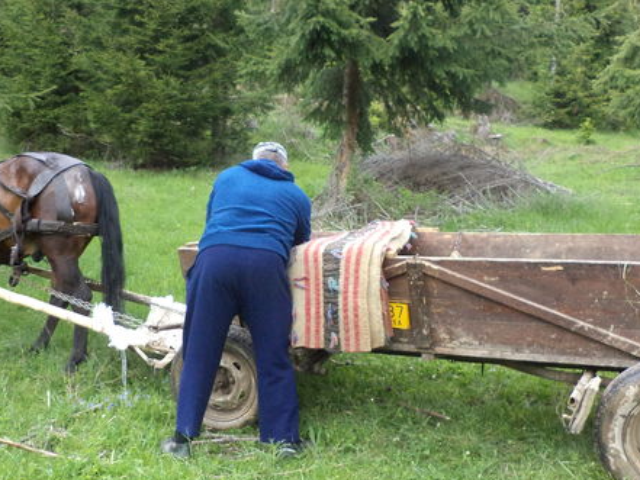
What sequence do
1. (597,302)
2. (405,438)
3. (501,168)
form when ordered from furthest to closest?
(501,168), (405,438), (597,302)

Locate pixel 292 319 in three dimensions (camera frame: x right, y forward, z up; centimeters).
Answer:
(-17, 420, -48)

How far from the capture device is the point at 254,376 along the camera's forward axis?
4.51 meters

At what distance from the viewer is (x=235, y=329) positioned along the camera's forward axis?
4.52m

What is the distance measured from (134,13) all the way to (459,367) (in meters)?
13.6

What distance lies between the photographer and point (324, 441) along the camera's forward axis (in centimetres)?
443

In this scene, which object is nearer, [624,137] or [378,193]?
[378,193]

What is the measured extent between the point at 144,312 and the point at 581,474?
4505 millimetres

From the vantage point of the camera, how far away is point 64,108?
1769cm

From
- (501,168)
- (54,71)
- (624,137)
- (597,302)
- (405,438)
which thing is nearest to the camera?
(597,302)

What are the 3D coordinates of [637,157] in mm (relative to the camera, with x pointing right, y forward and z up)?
(9334, 21653, 2458)

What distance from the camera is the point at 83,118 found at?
17.9m

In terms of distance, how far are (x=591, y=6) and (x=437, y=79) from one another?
2594cm

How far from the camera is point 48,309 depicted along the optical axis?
4979 mm

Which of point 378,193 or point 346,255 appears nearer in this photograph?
point 346,255

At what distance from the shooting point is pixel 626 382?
359 cm

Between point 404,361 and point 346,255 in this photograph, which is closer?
point 346,255

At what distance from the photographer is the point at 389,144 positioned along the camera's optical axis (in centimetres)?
1581

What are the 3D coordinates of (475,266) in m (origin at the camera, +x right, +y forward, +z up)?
(0.84, 3.93, -0.14)

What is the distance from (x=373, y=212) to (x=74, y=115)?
10219mm

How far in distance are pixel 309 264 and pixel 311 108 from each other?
9141 mm

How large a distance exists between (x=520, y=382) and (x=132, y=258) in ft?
16.7

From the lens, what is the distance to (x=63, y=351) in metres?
5.97
